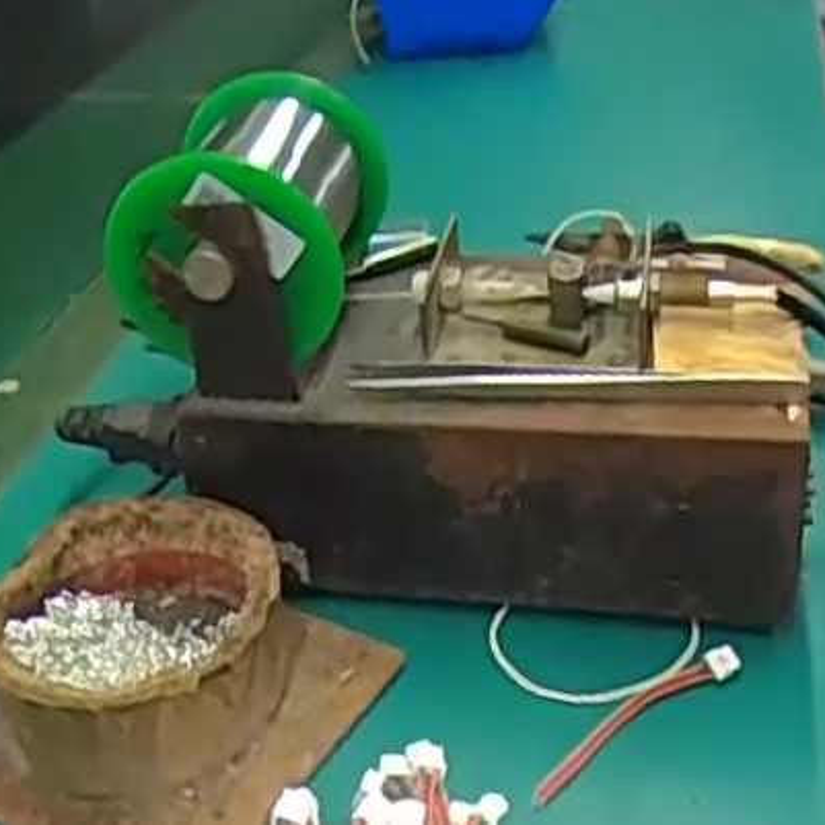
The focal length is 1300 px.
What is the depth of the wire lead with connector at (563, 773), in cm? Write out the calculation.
Edge pixels: (534, 792), (738, 653)
True span ~ 6.6 cm
Span in the image = sqrt((738 - 534)**2 + (792 - 653)**2) = 247 px
Distance = focal length * true span / span in the image = 1300 * 6.6 / 247 = 34.7 cm
